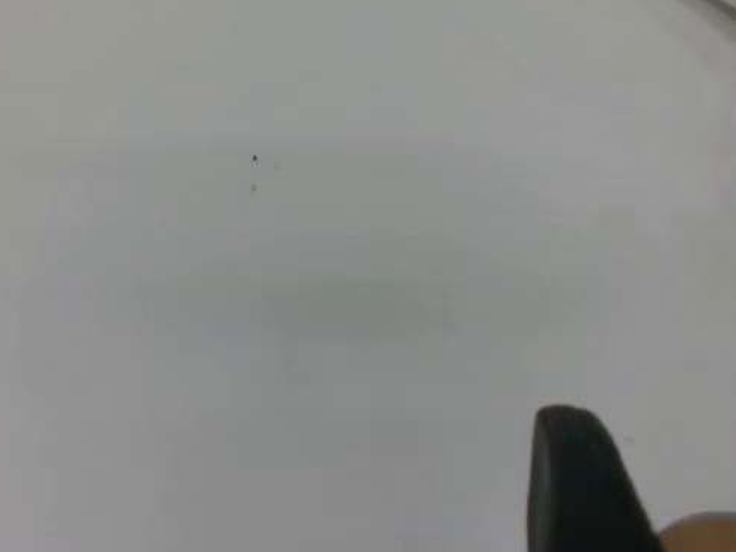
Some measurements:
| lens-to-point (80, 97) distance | 569 millimetres. |
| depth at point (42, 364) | 494 millimetres. |
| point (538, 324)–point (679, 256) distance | 92 millimetres. |
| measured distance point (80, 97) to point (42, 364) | 175 millimetres. |
